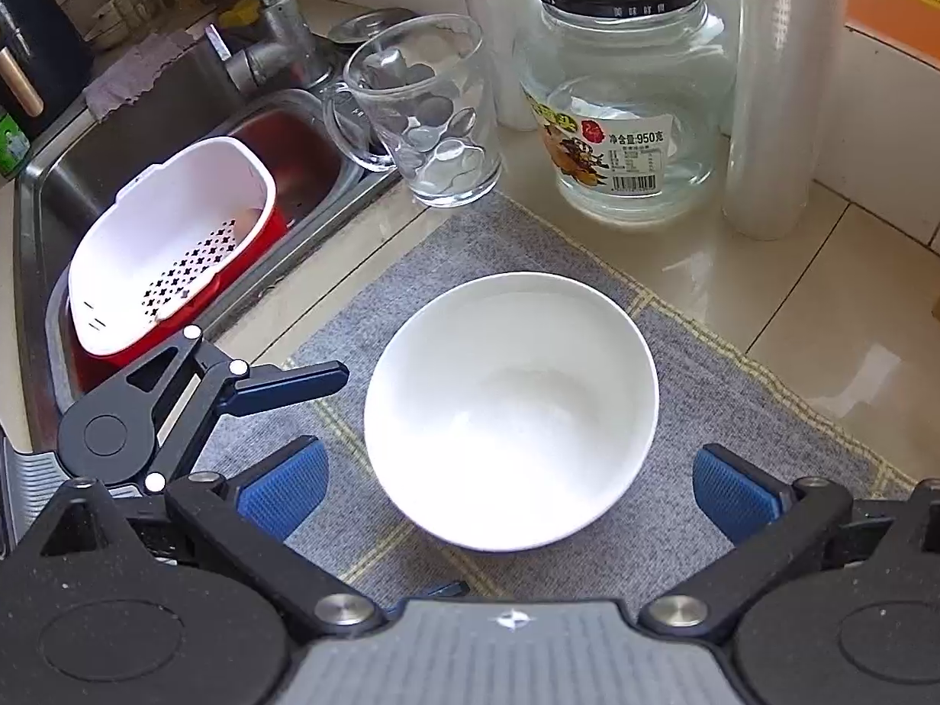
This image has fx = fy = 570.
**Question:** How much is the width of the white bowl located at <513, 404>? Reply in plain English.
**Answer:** Around 109 mm across.

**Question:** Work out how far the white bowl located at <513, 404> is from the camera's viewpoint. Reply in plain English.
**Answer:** Its depth is about 255 mm.

